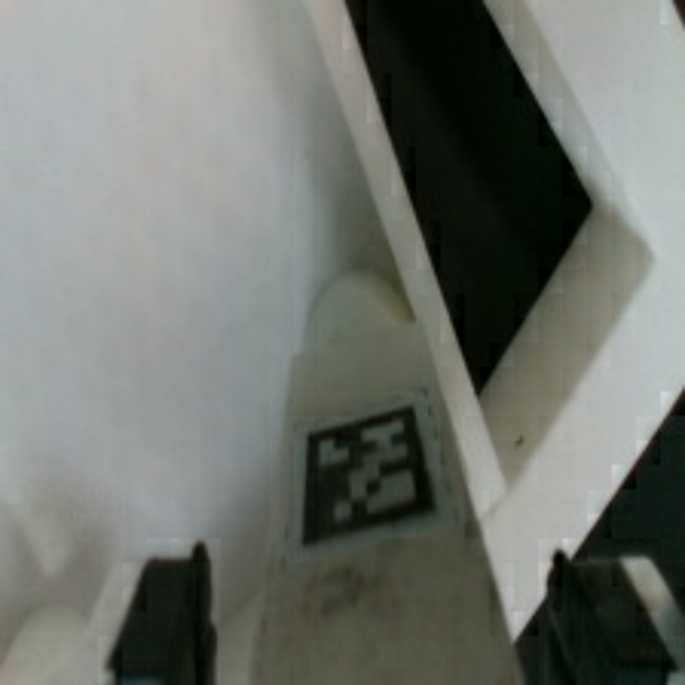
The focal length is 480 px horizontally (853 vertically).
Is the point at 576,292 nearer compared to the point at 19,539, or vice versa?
the point at 576,292

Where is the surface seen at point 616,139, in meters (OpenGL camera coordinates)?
(0.056, 0.023, -0.101)

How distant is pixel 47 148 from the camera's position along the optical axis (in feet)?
0.410

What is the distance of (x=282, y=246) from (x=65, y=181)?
0.057m

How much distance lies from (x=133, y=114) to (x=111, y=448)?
55 mm

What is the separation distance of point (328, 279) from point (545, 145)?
0.195 feet

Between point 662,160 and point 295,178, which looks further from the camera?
point 295,178

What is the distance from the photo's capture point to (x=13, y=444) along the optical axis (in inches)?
5.56

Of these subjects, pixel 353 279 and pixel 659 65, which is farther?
pixel 353 279

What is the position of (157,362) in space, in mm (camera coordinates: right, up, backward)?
(-54, -4, -137)

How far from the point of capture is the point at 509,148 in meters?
0.125

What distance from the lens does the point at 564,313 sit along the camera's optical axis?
12.2cm

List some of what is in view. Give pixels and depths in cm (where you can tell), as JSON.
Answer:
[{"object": "tagged white leg", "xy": [374, 460]}, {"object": "black table", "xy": [490, 169], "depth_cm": 12.6}]

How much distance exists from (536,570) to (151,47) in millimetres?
121

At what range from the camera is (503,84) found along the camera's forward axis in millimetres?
122

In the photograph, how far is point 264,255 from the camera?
0.430ft

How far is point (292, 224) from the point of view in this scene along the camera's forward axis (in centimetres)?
13.0

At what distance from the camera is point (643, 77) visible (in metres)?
0.099
